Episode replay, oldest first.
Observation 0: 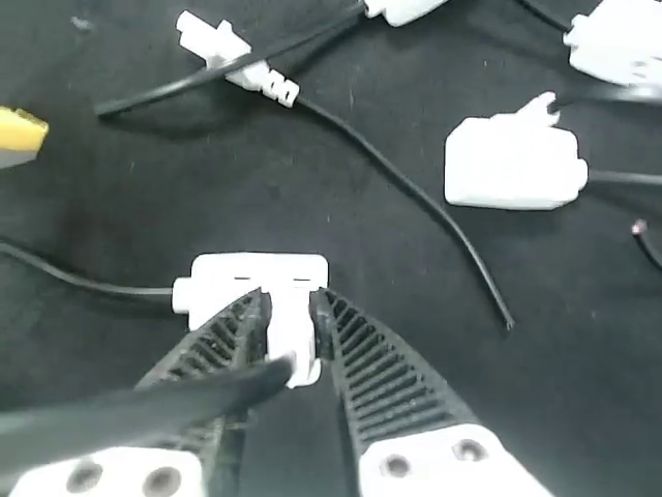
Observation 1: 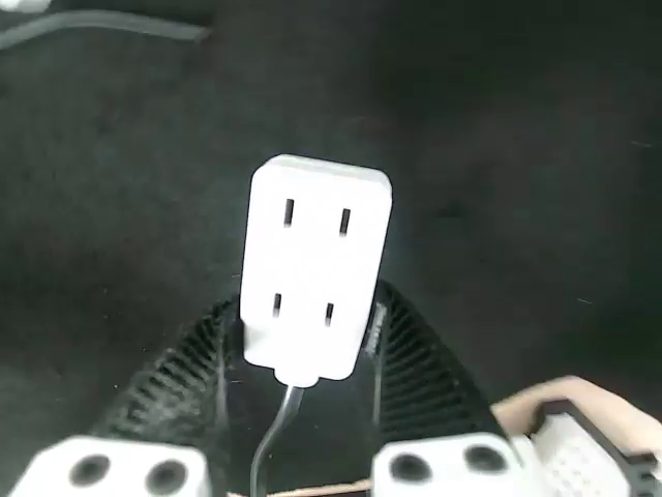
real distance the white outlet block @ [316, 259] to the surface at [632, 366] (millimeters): 183
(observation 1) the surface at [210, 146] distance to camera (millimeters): 177
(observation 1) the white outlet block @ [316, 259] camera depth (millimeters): 116
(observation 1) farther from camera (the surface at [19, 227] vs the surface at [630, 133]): surface at [19, 227]
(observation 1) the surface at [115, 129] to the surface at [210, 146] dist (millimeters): 36
